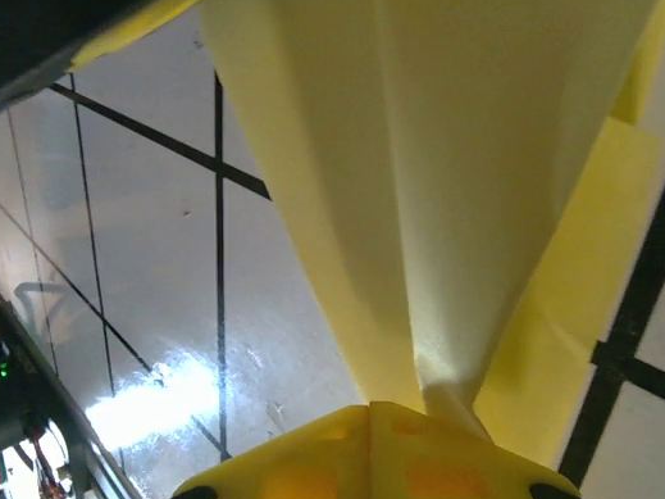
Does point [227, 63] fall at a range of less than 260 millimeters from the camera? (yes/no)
Yes.
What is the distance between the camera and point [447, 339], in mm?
Roughly 90 millimeters.
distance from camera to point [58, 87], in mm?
Roughly 204 millimeters.
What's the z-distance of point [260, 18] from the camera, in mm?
Roughly 104 millimeters.
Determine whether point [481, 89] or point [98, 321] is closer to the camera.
Point [481, 89].
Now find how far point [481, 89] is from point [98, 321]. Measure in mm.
Roughly 226 millimeters.
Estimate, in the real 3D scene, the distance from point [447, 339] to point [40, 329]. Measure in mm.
Roughly 342 millimeters.
